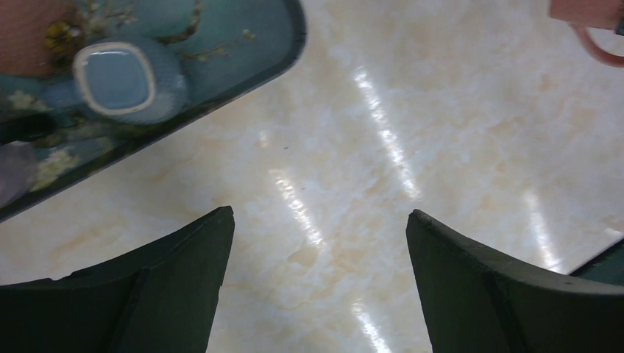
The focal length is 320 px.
the blue textured mug @ x=129, y=84 offset from the gripper tips along pointing direction	9 cm
camera-to-pink mug @ x=605, y=15 distance	24 cm
the blue textured mug @ x=129, y=84 horizontal offset from tool tip	left by 12 cm
lateral correction for the pink mug @ x=605, y=15	right by 22 cm
